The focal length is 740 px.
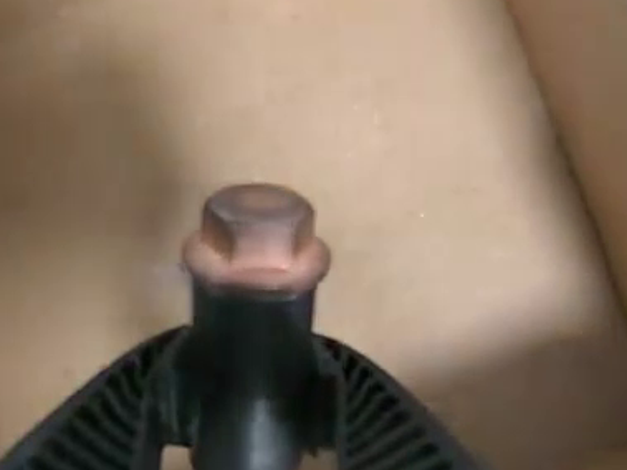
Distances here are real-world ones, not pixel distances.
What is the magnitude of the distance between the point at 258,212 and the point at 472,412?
0.097 metres

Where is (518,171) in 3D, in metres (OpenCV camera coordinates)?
(0.049, -0.015, 0.179)

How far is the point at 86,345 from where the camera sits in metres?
0.180

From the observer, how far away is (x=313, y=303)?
11.3 cm

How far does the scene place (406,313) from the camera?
0.179 m

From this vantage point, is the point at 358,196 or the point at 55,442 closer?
the point at 55,442

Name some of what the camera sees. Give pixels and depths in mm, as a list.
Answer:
- black sleeve (252,350): 107 mm
- box floor (397,129): 179 mm

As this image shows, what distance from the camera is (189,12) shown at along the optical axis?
179 mm

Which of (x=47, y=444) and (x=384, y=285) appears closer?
(x=47, y=444)

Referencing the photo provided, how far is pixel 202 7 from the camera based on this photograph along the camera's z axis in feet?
0.587

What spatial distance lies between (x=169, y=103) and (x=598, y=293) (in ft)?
0.365

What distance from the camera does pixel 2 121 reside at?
0.180 metres

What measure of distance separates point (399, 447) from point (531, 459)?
0.092 meters

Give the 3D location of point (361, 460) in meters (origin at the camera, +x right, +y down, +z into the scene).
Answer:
(0.006, 0.029, 0.097)

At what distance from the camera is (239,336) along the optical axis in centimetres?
10.7

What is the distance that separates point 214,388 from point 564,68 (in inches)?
4.20

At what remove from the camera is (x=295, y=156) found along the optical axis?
17.9cm
